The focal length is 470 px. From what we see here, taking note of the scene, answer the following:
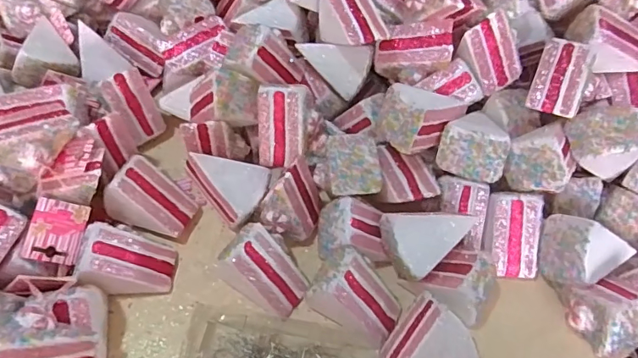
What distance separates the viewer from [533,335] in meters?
0.49

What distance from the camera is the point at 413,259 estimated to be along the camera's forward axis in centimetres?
45.8

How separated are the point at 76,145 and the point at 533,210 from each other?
1.611ft

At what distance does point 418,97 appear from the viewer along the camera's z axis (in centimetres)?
48.5

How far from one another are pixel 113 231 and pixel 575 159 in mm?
488

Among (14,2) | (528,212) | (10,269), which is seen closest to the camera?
(10,269)

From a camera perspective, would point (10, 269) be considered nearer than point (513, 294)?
Yes

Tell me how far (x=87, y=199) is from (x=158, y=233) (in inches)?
3.08

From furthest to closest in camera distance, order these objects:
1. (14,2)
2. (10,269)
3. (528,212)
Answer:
(14,2) > (528,212) > (10,269)

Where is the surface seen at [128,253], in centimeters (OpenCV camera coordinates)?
(-19.3, 7.5, 48.5)

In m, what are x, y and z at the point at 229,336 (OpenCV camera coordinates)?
(-0.088, 0.154, 0.469)

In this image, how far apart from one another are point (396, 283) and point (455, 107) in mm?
202

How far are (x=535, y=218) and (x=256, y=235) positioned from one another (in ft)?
0.98

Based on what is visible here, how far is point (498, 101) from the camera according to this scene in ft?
1.77

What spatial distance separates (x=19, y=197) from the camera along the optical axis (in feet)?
1.61

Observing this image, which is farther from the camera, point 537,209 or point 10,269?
point 537,209

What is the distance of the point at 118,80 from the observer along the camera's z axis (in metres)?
0.57

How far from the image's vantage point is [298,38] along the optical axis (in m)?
0.60

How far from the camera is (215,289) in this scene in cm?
49.9

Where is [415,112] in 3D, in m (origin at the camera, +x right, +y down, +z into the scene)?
(0.097, -0.067, 0.473)

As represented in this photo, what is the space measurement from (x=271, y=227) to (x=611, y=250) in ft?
1.15

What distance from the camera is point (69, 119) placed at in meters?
0.49

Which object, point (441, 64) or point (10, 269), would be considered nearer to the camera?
point (10, 269)
